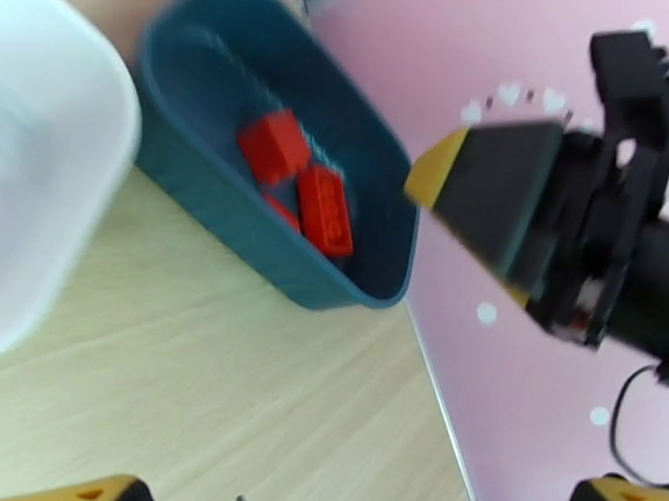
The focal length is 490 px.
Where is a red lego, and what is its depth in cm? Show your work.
Position in the image: (273, 145)
Opposite edges: (247, 161), (303, 134)
Size in pixels = √((303 − 247)² + (161 − 134)²) = 62 px
Physical size ≈ 4.4 cm
Distance = focal length × physical size ÷ size in pixels = 490 × 4.4 ÷ 62 = 34.8 cm
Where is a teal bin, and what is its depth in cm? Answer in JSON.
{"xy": [226, 59], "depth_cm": 33.8}
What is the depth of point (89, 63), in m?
0.19
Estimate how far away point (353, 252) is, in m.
0.40
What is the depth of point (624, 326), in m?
0.16
